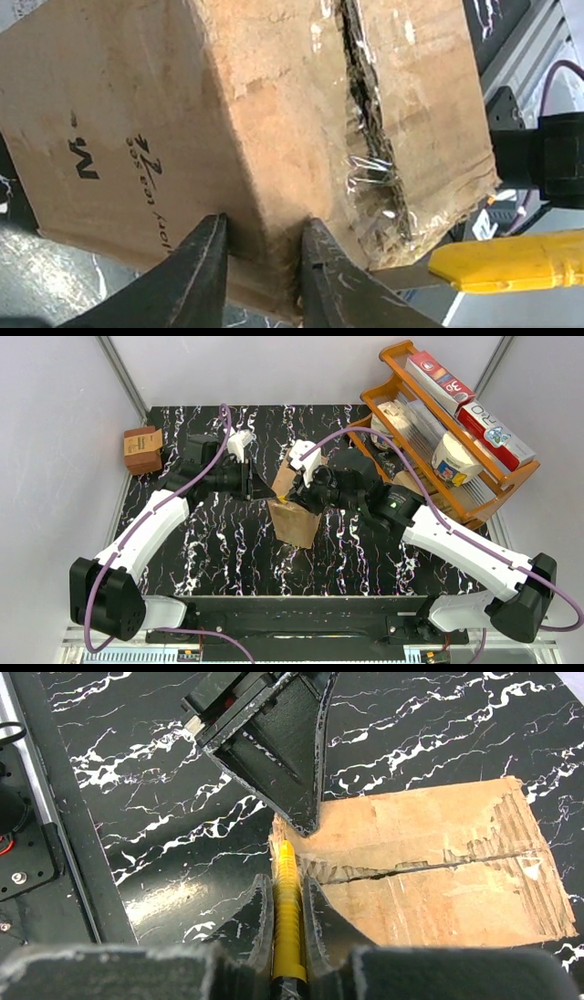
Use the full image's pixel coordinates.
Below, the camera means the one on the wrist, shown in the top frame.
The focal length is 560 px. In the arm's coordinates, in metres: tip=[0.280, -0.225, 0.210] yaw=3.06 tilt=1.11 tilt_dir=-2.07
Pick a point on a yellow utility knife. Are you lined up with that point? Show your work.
Yellow utility knife: pixel (554, 259)
Going straight down, the gripper lands at: (77, 218)
Offset right in the picture: about 0.043 m
Offset up in the picture: about -0.007 m
Picture right, in the arm's axes = (cos(yaw), sin(yaw)) = (cos(3.06), sin(3.06)) = (-0.997, 0.082)
Picture up, in the arm's axes = (-sin(yaw), cos(yaw)) = (-0.082, -0.997)
Move = offset right * picture right + offset up * picture up = 0.043 * (-0.997, 0.082) + (-0.007) * (-0.082, -0.997) = (-0.042, 0.011) m
Target = tip + move = (0.280, -0.225) + (-0.042, 0.011) = (0.238, -0.214) m
Distance to move = sqrt((-0.042)^2 + 0.011^2) = 0.043 m
Lined up (within 0.02 m)? 0.043 >= 0.02, so no
